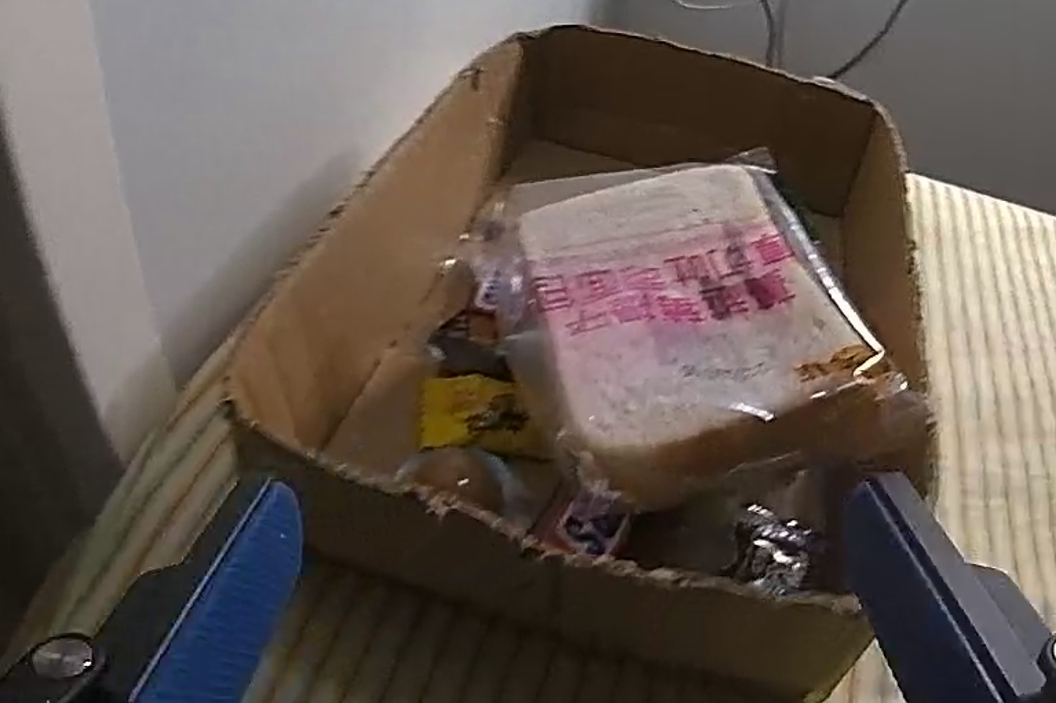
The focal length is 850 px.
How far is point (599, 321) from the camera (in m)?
0.225
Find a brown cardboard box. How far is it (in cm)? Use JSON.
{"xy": [562, 98], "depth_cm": 39.5}
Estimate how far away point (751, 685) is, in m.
0.189
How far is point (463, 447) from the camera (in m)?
0.243
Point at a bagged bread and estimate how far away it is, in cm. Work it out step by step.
Pixel: (684, 340)
Edges: (514, 369), (846, 296)
Size in the image = sqrt((846 - 514)^2 + (369 - 296)^2) = 340 px
Physical size: about 9.2 cm
Depth = focal length * physical size / size in the image = 850 * 9.2 / 340 = 23.0 cm
